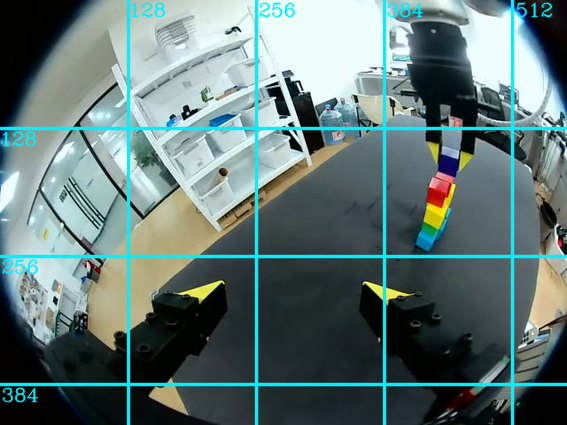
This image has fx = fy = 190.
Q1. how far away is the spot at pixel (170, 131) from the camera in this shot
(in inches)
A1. 41.7 inches

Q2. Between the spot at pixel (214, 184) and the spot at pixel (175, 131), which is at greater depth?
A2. the spot at pixel (214, 184)

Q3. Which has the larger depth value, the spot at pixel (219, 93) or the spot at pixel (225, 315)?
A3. the spot at pixel (219, 93)

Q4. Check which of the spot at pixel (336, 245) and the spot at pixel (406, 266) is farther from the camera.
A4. the spot at pixel (336, 245)

